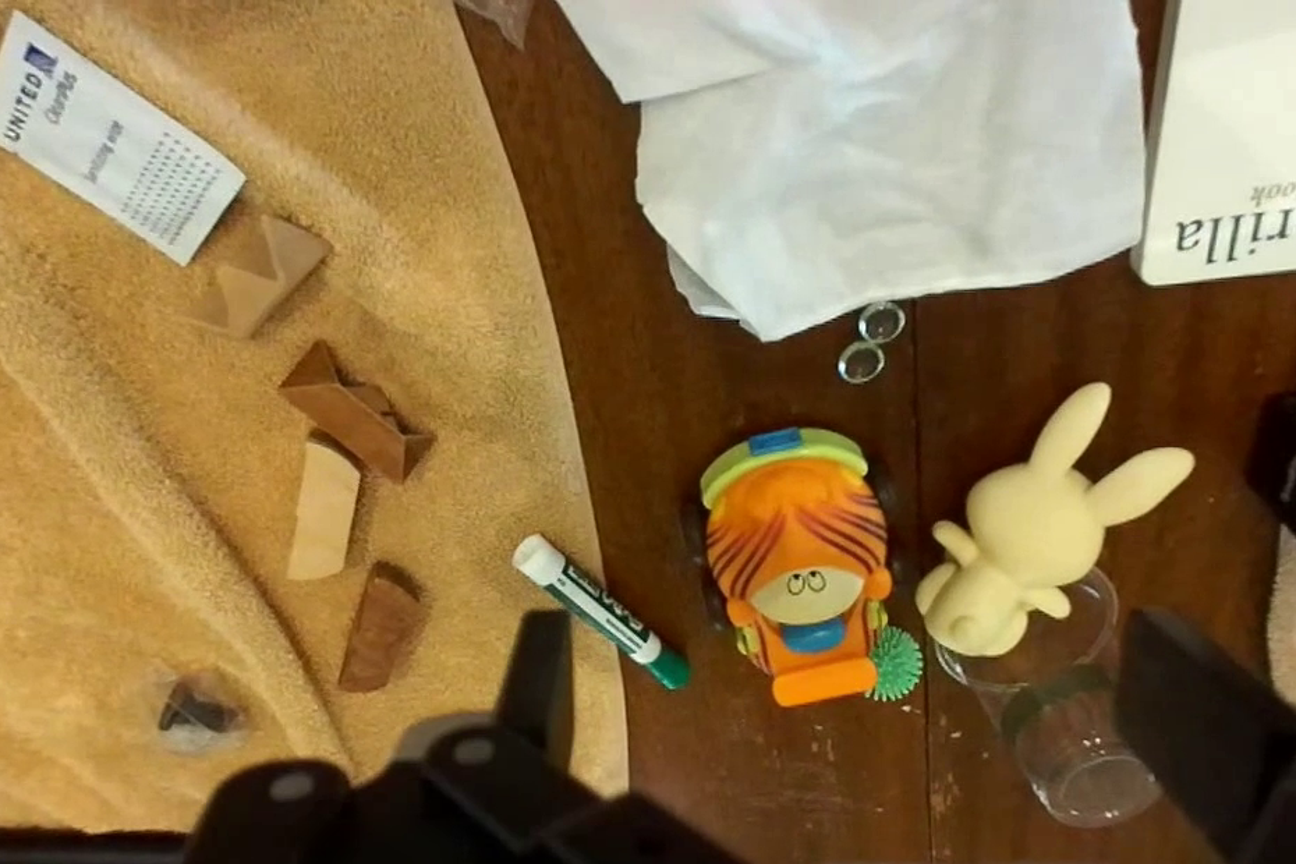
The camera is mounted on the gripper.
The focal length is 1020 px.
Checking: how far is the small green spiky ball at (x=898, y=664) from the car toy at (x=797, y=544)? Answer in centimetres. 11.8 cm.
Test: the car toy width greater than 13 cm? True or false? False.
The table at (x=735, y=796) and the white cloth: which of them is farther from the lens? The table.
